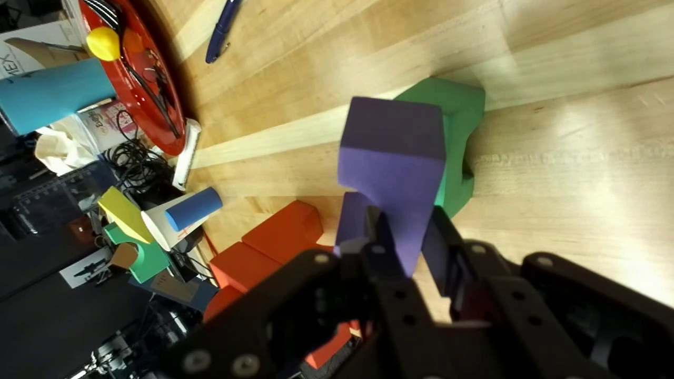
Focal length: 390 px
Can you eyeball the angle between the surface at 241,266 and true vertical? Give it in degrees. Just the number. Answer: 3
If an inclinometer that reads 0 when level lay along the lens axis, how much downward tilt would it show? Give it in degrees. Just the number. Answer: 34
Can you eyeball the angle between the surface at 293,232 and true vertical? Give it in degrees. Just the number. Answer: 0
